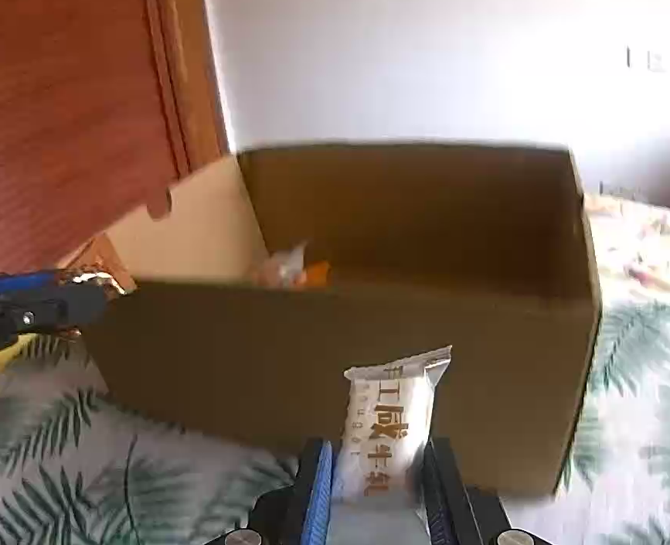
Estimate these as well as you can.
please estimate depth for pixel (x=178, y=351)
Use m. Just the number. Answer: 0.248
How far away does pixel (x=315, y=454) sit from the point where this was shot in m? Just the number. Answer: 0.102
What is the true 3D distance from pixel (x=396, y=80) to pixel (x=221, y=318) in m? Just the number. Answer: 1.947
